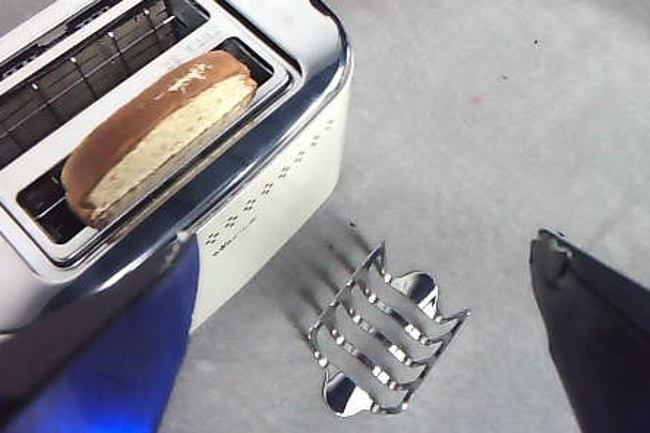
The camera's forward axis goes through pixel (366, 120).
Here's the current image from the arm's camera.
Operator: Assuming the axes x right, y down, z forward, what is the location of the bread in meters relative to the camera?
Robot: -0.085, -0.003, 0.298
